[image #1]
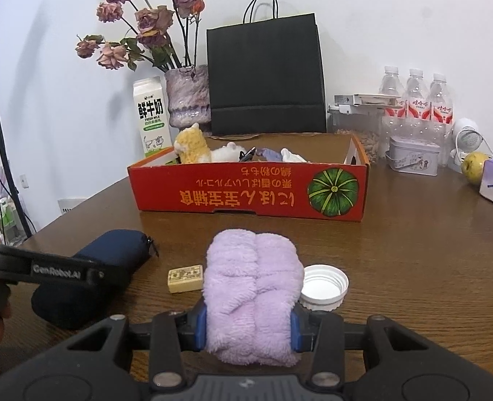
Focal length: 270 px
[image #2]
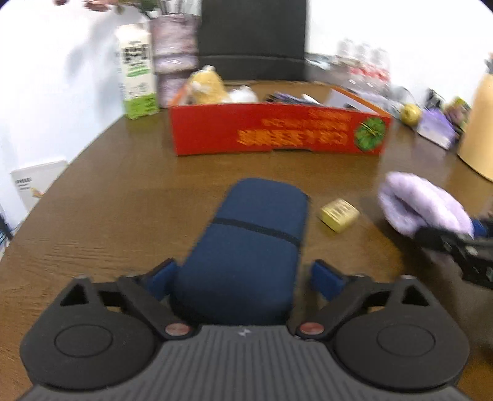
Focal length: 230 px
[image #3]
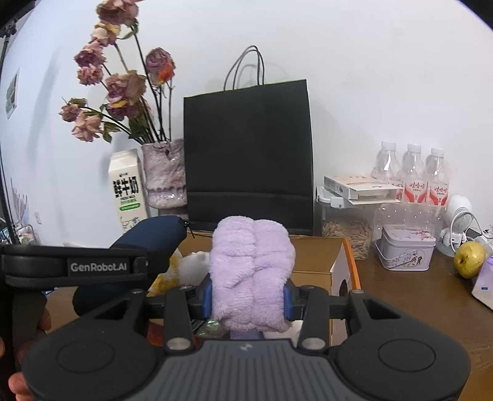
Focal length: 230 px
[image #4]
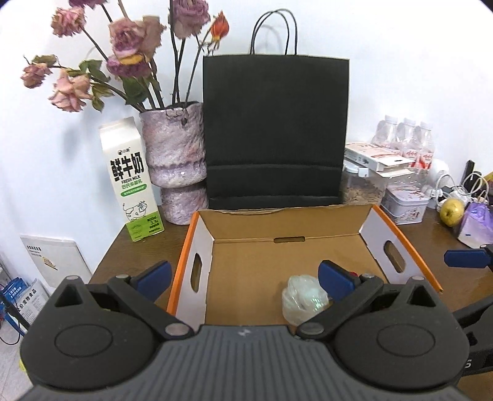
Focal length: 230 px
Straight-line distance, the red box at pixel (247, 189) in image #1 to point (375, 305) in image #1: eight inches.
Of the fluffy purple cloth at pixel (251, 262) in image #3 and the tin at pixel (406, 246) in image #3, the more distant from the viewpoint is the tin.
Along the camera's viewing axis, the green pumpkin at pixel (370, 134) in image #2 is twelve inches out.
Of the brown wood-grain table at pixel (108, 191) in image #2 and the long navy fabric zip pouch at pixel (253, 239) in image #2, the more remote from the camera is the brown wood-grain table.
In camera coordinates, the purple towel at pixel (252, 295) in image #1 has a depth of five inches.
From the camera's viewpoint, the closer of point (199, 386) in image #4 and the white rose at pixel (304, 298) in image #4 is point (199, 386) in image #4.
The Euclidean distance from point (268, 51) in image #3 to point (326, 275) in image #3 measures nineteen inches.
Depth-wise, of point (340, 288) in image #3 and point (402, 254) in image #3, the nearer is point (340, 288) in image #3.
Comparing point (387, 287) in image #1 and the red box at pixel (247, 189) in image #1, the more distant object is the red box at pixel (247, 189) in image #1.
